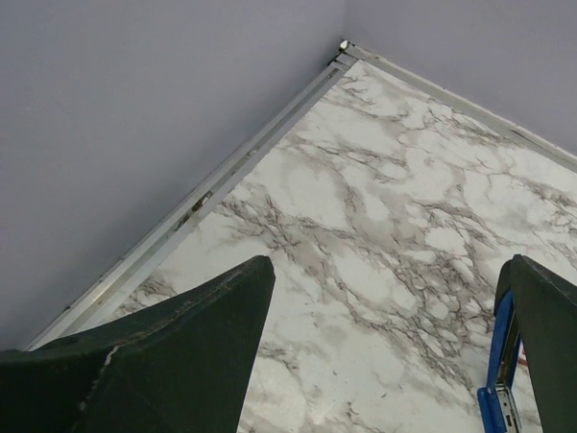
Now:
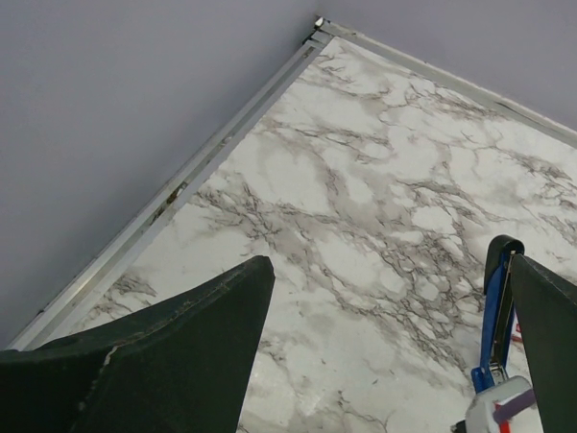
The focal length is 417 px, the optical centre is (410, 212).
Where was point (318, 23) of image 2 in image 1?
[342, 46]
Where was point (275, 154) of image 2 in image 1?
[297, 169]
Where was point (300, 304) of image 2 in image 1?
[315, 315]
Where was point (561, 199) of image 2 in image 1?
[570, 227]
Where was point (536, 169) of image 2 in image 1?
[546, 196]
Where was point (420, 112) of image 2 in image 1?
[437, 136]
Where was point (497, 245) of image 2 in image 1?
[505, 264]
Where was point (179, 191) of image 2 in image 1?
[204, 200]
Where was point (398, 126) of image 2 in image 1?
[416, 148]
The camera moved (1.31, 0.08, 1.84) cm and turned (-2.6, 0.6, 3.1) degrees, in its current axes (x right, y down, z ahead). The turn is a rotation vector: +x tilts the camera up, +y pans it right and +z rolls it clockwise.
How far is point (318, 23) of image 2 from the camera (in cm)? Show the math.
Same point in image 1: (342, 46)
Lens distortion: small
Without the rotation = (342, 46) rotated by (2.6, -0.6, -3.1) degrees = (327, 27)
Disparity in x = 327 - 318 = 9 px, too small to triangulate
Estimated depth ≈ 70.4 cm
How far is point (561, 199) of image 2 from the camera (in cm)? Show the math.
Same point in image 1: (570, 227)
Lens distortion: small
Without the rotation = (570, 227) rotated by (2.6, -0.6, -3.1) degrees = (565, 200)
Disparity in x = 565 - 561 = 4 px, too small to triangulate
Estimated depth ≈ 60.8 cm
